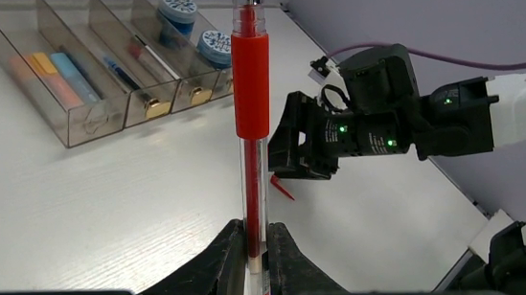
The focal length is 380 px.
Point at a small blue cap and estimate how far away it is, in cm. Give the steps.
Pixel: (176, 6)
Endpoints: (161, 0), (195, 15)
Size in the image = √((195 - 161)² + (15 - 0)²) = 37 px
Physical size ≈ 5.7 cm
Depth = focal length × physical size / size in the image = 380 × 5.7 / 37 = 58.5 cm
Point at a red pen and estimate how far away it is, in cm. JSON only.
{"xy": [248, 38], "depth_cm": 9.6}
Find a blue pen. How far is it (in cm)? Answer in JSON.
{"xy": [68, 70], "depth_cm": 50.4}
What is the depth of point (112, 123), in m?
0.478
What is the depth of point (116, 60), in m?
0.577
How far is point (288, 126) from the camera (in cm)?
47.6
